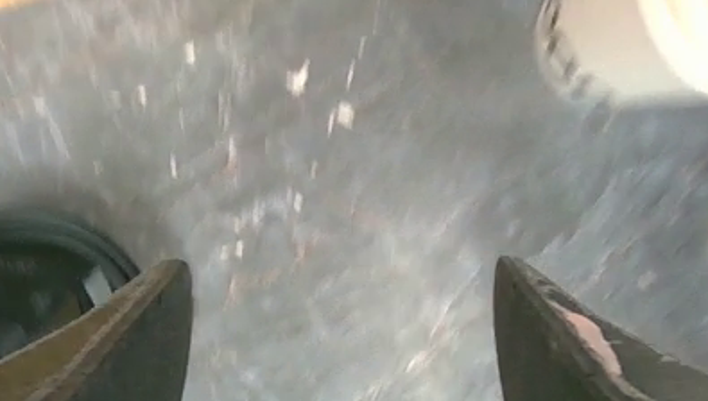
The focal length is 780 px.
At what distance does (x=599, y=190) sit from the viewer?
35.4 cm

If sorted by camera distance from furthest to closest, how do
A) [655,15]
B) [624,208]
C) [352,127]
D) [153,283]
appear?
[624,208] > [352,127] > [655,15] > [153,283]

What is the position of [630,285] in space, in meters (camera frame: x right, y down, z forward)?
(0.127, 0.039, 0.357)

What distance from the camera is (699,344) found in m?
0.36

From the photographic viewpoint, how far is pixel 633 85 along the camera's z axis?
0.29 m

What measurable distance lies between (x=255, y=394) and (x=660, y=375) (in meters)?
0.25

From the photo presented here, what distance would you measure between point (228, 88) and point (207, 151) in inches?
1.10

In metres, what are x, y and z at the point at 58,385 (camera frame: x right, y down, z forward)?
(-0.033, 0.021, 0.088)

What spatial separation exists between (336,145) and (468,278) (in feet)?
0.27

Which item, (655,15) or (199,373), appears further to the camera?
(199,373)

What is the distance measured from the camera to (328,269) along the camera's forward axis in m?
0.33

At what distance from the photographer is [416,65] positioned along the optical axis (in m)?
0.34

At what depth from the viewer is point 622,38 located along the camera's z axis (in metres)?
0.27

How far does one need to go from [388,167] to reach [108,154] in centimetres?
11.7

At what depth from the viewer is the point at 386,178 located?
336 mm

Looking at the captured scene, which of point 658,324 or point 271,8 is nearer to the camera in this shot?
point 271,8

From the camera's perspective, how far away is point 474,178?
1.127 feet

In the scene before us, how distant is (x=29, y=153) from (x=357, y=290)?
0.15 m

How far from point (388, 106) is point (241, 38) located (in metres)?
0.07

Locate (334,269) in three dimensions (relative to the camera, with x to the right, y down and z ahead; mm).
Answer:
(-8, 29, 332)

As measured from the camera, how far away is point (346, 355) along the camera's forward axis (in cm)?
33.3

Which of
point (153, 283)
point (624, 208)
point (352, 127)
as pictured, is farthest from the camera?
point (624, 208)

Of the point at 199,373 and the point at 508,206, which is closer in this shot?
the point at 199,373
